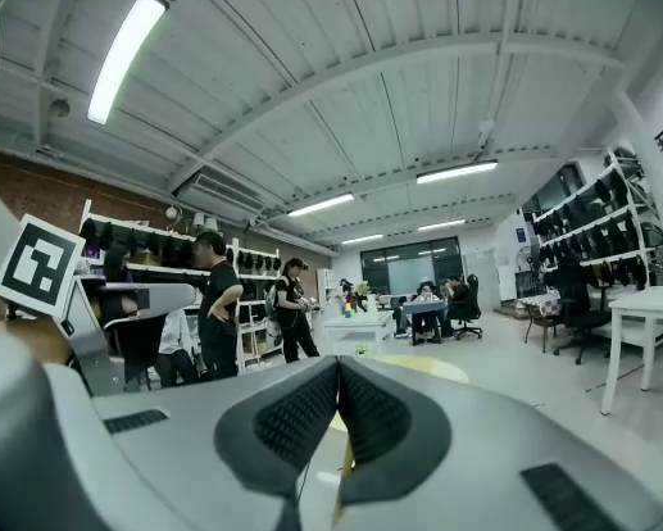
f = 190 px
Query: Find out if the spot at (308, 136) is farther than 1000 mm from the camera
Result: yes
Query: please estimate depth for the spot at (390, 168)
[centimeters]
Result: about 286.2 cm
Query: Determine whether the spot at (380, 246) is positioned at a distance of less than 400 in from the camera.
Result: yes
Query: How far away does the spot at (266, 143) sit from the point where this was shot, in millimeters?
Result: about 2145 mm
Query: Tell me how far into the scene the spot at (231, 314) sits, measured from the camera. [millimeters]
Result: about 1423 mm
